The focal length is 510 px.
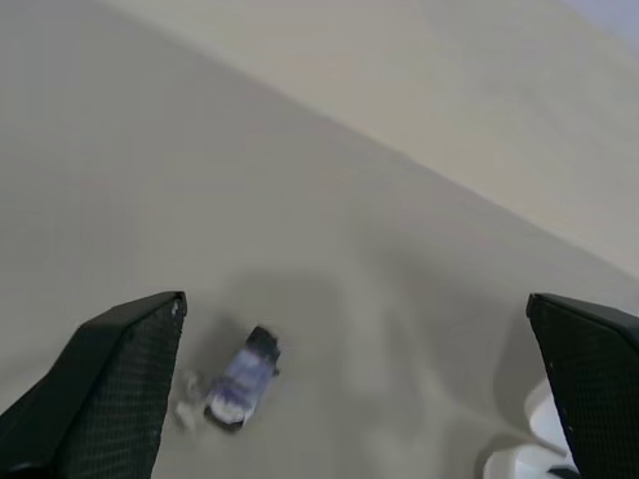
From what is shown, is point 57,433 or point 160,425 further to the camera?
point 160,425

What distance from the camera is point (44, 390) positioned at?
6.4cm

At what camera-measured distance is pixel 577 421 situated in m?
0.083

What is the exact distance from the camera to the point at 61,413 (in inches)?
2.38

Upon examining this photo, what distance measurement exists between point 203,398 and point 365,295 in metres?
0.085

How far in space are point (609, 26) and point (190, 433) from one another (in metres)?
0.549

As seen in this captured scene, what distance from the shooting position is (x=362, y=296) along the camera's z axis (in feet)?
0.745

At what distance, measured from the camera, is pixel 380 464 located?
0.190 metres

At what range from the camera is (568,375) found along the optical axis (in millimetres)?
87

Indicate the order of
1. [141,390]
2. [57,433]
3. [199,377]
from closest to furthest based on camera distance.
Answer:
1. [57,433]
2. [141,390]
3. [199,377]

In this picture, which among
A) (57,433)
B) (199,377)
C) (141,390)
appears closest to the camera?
(57,433)

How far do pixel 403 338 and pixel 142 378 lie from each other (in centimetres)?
15.8

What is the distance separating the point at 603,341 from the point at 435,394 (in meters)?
0.148

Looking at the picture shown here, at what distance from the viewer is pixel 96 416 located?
6.4cm

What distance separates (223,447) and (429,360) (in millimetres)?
97

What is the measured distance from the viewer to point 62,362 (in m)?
0.068

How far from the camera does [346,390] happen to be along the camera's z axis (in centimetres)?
20.1

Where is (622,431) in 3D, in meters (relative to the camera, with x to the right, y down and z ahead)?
(0.044, 0.028, 0.071)

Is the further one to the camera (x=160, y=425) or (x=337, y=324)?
(x=337, y=324)

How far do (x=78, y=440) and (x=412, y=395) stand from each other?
0.561ft

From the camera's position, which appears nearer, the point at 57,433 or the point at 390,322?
the point at 57,433

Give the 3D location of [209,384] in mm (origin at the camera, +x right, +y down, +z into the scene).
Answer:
(-40, 53, 182)

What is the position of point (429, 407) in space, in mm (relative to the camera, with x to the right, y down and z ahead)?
(46, 71, 211)
